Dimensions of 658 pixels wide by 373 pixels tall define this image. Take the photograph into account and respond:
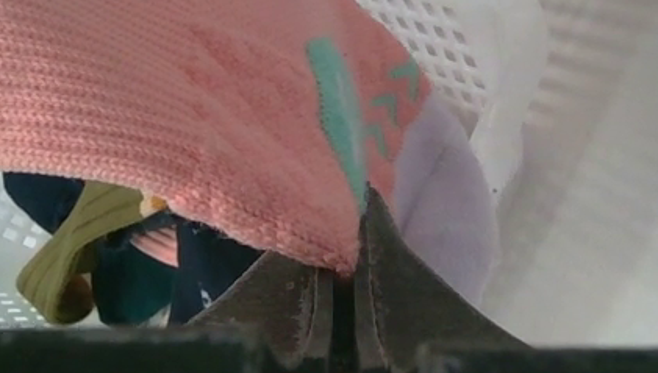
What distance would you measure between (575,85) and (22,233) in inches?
14.11

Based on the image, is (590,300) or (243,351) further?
(590,300)

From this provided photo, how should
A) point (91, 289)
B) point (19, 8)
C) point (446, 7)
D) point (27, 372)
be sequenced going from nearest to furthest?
point (27, 372)
point (19, 8)
point (446, 7)
point (91, 289)

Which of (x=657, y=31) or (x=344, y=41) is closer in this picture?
(x=344, y=41)

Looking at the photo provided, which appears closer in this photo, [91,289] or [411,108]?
[411,108]

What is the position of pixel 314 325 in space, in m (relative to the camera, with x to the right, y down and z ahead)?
(-0.002, 0.016, 0.079)

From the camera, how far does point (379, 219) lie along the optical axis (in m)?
0.12

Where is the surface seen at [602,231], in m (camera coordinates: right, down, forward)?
(0.117, 0.019, 0.287)

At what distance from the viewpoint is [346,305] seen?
0.09 metres

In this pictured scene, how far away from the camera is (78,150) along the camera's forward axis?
0.08 meters

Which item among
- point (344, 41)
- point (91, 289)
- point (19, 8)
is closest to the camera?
point (19, 8)

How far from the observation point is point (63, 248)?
0.35 metres

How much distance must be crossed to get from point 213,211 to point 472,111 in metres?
0.24

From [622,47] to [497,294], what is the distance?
5.11 inches

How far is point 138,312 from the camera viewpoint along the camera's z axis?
0.40 m

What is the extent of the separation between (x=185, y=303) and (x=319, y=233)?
8.28 inches

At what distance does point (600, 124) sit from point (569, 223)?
4.9cm

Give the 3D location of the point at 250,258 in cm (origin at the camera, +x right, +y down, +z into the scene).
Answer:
(-3.1, 2.8, 27.3)

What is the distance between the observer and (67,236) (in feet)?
1.13

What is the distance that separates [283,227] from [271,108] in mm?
19

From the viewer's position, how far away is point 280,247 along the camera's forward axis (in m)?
0.09

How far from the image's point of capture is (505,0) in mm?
227

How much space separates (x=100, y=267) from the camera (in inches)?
15.45
